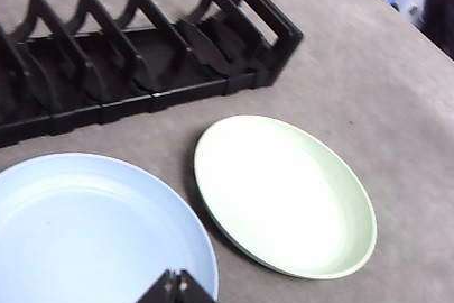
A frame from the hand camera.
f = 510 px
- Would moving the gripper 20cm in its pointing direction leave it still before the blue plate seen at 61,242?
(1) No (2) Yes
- 2
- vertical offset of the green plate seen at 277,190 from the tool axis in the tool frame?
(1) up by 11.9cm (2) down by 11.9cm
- 2
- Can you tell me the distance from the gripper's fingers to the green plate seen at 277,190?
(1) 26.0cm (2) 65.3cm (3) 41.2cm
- 3
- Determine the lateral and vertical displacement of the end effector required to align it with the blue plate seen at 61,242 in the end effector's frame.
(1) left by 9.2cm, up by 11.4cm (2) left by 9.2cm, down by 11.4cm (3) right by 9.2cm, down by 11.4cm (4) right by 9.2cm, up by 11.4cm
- 2
